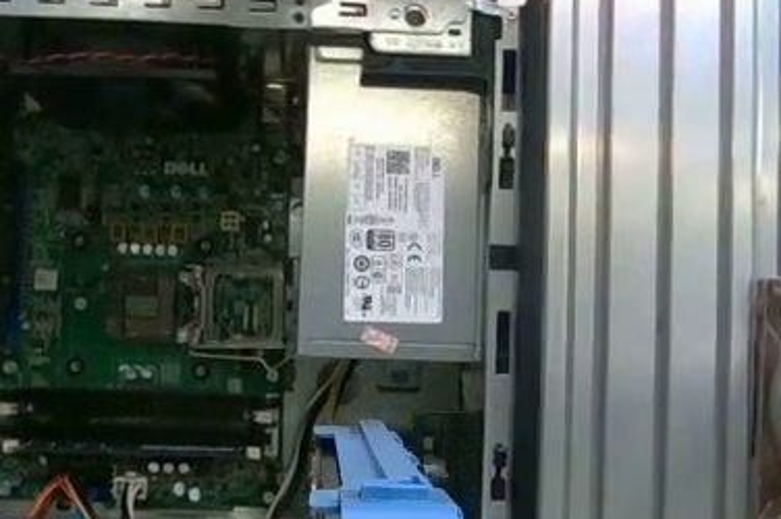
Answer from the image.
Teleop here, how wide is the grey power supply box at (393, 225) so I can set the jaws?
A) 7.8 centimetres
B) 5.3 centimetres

A)

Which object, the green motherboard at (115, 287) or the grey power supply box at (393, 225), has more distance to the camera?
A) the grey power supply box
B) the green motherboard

B)

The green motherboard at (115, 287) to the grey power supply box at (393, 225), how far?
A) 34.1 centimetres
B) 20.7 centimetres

B)

